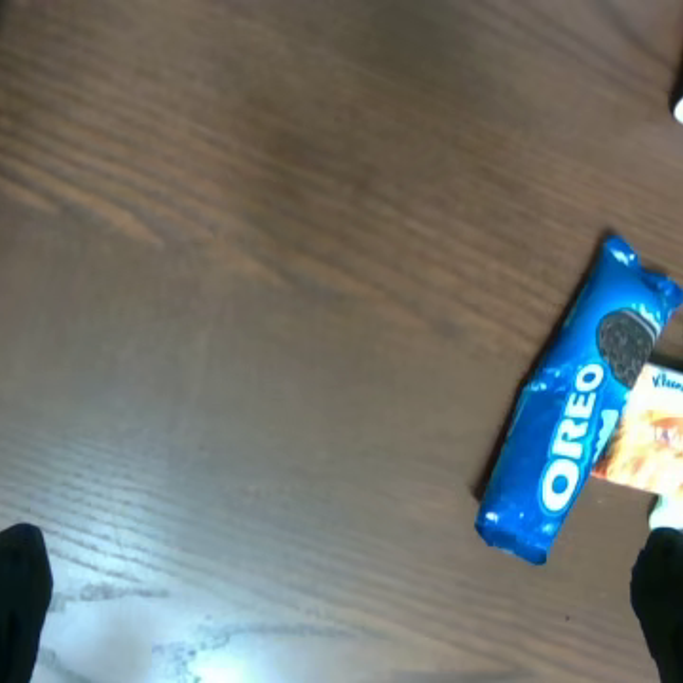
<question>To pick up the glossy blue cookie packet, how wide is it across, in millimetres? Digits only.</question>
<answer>53</answer>
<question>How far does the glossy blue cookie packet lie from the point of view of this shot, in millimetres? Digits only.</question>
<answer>350</answer>
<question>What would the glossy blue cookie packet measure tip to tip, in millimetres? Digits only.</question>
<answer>186</answer>
